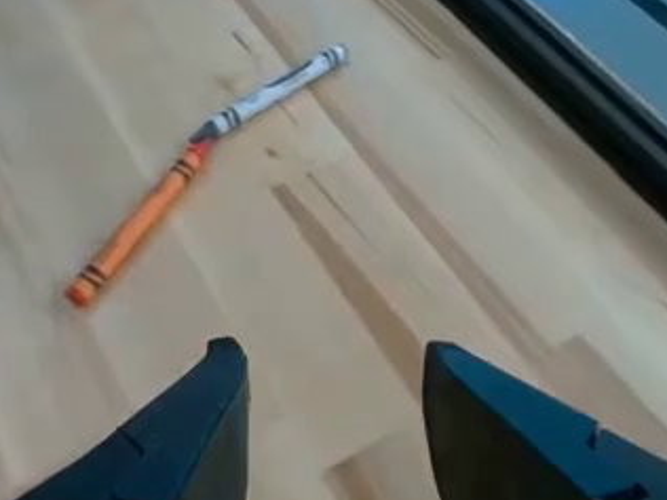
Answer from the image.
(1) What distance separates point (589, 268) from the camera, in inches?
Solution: 11.2 in
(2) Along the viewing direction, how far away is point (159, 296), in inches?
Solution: 10.2 in
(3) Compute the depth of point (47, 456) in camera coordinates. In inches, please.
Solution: 8.7 in
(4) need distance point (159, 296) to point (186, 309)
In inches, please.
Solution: 0.5 in
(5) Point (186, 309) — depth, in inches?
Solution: 10.1 in
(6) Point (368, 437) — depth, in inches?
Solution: 9.4 in
